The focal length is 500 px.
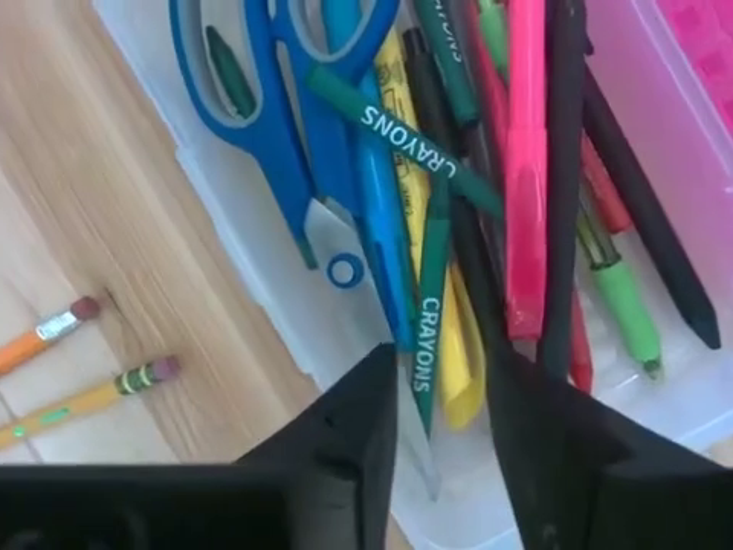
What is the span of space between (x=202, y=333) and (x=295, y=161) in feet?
0.236

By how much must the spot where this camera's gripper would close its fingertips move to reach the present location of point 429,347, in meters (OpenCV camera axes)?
(0.004, 0.004, 0.047)

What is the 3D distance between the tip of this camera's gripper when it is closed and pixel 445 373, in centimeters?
5.2

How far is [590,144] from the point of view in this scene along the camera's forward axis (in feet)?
0.507

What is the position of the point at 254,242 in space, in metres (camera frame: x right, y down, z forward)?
(-0.039, -0.011, 0.176)

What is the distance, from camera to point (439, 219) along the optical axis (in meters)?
0.149

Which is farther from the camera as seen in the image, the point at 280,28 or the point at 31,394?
the point at 31,394

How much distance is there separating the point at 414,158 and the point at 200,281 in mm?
89

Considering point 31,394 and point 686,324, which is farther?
point 31,394

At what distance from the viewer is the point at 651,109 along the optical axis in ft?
0.469

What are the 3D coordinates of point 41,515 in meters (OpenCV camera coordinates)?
(-0.023, 0.017, 0.037)

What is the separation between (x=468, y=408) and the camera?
16.0 centimetres

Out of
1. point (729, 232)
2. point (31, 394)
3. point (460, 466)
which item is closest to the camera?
point (729, 232)

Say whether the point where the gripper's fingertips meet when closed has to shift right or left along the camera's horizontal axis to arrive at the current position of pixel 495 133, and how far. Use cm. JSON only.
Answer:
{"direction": "right", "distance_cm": 2.4}

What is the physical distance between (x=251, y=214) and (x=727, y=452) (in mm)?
188

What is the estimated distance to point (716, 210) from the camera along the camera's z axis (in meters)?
0.139

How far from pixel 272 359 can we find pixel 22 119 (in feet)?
0.409

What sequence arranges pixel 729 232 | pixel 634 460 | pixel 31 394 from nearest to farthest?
pixel 634 460 < pixel 729 232 < pixel 31 394

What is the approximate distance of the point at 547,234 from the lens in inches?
5.62

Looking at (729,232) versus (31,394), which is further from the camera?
(31,394)

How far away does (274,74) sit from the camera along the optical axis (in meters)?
0.152

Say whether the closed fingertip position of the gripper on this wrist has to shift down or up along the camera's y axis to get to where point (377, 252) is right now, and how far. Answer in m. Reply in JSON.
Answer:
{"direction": "up", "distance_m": 0.026}

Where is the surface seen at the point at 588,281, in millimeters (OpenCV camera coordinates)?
(75, 2, 161)

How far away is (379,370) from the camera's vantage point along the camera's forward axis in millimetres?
89

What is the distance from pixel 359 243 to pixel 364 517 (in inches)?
4.00

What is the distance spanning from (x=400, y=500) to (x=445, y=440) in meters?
0.026

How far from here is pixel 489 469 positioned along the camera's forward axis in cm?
16.4
